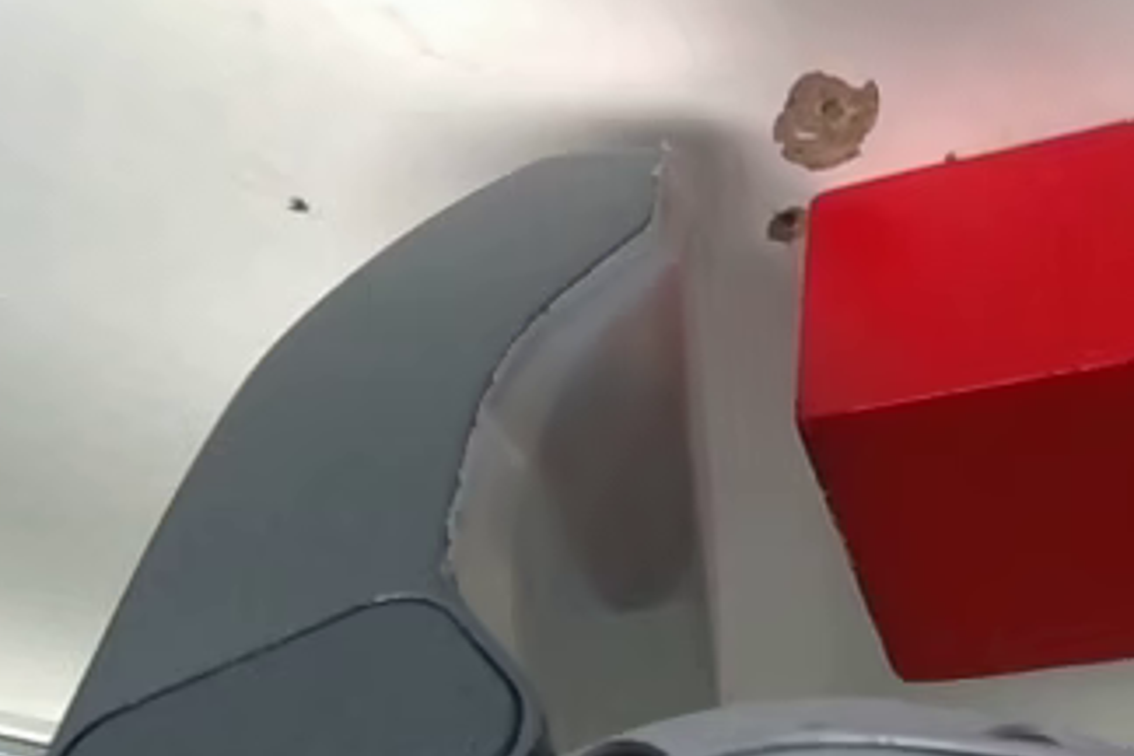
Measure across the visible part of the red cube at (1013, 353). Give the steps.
Real size ≈ 5.3 cm
Opposite edges: (975, 159), (1075, 660)
Apparent size = √((1075 − 975)² + (660 − 159)²) = 511 px
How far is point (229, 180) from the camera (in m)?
0.17
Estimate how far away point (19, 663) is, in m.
0.23
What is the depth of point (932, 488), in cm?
12.7
